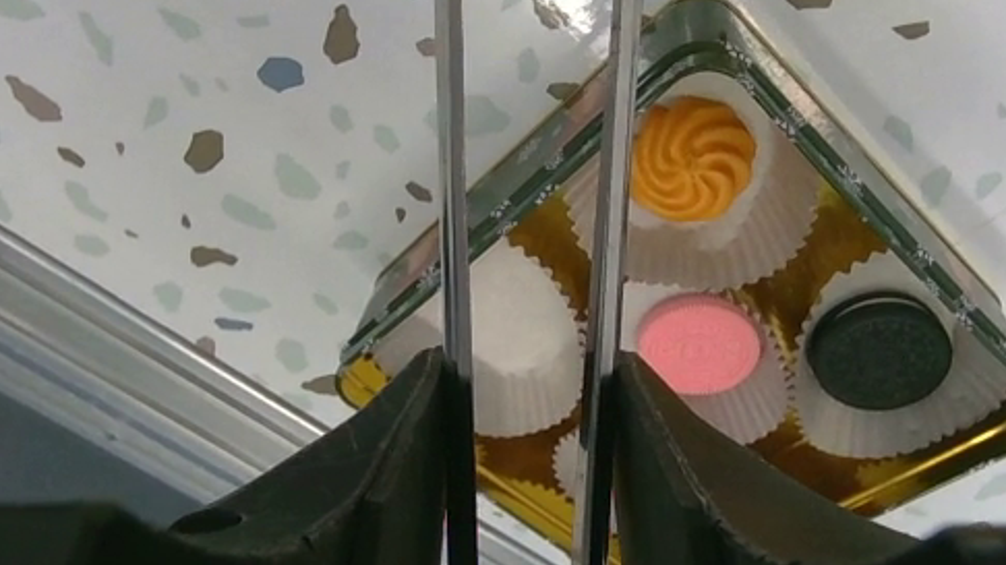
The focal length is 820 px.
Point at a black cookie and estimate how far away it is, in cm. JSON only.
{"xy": [878, 350], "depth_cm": 28.2}
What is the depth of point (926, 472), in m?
0.277
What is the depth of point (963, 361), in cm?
28.1
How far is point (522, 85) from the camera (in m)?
0.261
